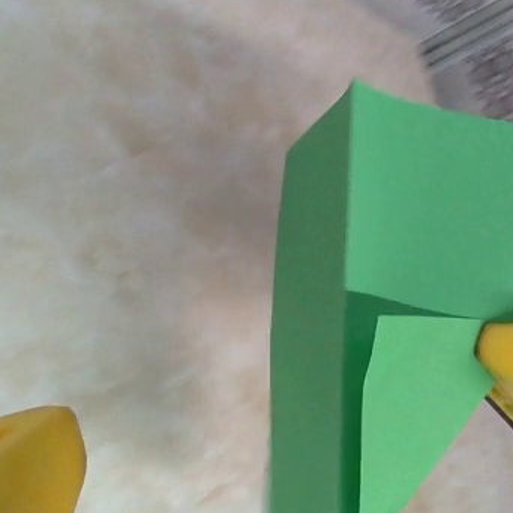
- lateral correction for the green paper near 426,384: right
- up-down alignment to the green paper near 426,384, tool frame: down 0.08 m
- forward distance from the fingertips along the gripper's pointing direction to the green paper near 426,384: 0.11 m
